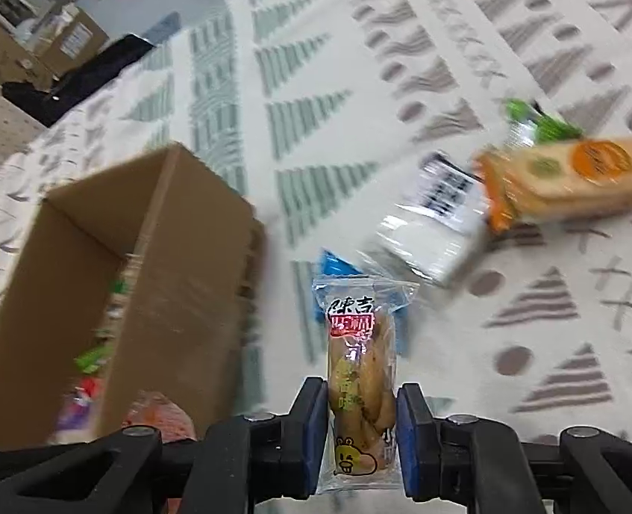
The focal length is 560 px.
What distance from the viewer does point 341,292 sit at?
140 mm

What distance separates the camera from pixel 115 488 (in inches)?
2.84

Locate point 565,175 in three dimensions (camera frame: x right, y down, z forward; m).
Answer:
(0.117, -0.038, 0.241)

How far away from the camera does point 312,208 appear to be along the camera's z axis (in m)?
0.363

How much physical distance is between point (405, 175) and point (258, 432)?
26.1cm

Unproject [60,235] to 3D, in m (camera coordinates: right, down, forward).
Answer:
(-0.194, -0.016, 0.391)

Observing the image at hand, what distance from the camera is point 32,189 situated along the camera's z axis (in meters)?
0.638

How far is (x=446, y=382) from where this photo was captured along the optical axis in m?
0.260

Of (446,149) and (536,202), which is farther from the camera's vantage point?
(446,149)

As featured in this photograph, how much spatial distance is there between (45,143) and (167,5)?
4.567 ft

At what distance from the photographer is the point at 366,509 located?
0.246 meters

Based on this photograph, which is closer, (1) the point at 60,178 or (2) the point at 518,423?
(2) the point at 518,423

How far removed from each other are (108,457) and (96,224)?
34.3 centimetres

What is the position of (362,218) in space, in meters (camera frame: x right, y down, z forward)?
(0.028, -0.023, 0.337)

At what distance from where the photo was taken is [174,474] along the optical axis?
0.088 meters

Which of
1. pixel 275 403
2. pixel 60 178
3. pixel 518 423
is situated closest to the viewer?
pixel 518 423

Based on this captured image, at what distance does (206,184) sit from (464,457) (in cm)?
25.9

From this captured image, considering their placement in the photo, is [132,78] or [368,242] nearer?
[368,242]

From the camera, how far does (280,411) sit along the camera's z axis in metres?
0.297

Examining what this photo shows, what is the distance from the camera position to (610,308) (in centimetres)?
23.4

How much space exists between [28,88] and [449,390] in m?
1.609

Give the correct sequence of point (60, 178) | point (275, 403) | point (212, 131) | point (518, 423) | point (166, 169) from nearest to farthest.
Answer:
point (518, 423) < point (275, 403) < point (166, 169) < point (212, 131) < point (60, 178)

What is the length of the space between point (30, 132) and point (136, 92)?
519 millimetres
